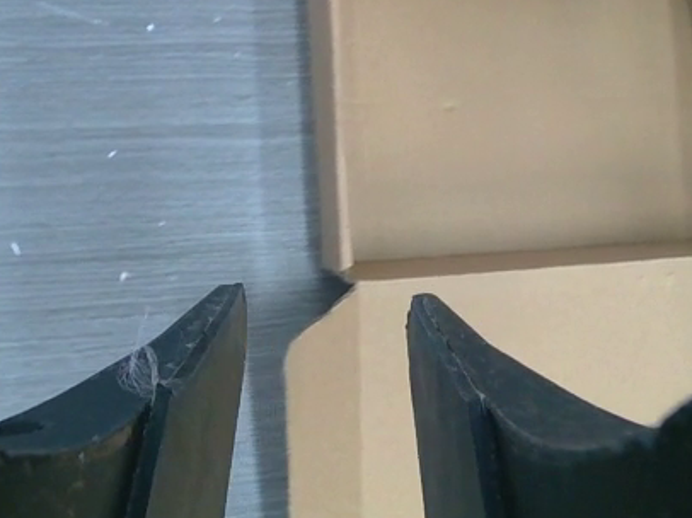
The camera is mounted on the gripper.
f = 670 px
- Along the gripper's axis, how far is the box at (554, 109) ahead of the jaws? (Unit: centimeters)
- 22.9 cm along the approach axis.
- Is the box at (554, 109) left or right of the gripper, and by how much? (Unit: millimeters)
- Maybe 139 mm right.
